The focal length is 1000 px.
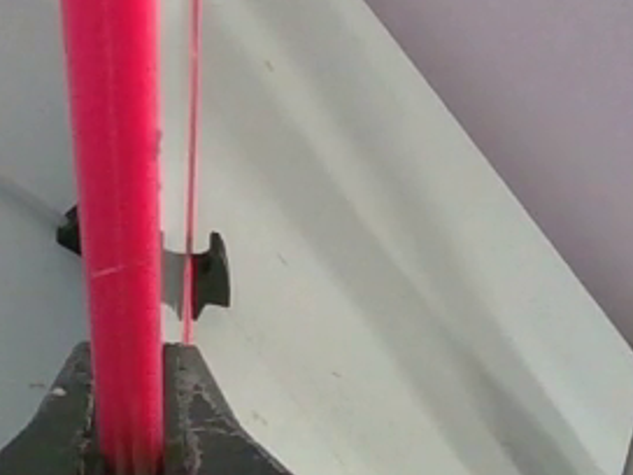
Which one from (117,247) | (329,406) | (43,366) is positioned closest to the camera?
(117,247)

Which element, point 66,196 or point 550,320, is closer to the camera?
point 66,196

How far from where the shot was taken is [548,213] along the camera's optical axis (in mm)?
847

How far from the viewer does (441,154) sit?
0.746 m

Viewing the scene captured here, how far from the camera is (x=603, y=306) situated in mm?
853

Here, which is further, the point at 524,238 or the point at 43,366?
the point at 524,238

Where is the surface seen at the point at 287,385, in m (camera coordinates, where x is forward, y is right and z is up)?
(0.434, -0.014, -0.063)

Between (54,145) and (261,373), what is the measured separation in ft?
0.424

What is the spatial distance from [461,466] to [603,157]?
0.384 metres

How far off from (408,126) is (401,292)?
0.629 ft

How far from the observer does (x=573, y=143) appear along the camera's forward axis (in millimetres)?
823

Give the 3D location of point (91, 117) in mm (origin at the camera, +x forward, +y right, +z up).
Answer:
(73, -17, 9)

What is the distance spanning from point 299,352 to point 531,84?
44.1cm

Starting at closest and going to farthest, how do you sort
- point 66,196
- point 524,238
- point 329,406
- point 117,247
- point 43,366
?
point 117,247, point 43,366, point 66,196, point 329,406, point 524,238

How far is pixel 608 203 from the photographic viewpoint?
827 mm

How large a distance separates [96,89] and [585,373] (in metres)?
0.677

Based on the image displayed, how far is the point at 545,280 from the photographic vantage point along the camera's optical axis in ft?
2.478

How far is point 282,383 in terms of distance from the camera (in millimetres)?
431

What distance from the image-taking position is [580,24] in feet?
2.612

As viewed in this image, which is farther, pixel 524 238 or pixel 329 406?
pixel 524 238

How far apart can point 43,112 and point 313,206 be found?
0.591ft

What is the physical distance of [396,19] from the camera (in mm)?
846

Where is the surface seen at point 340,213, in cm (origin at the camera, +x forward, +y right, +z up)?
(56.7, 1.1, 1.4)
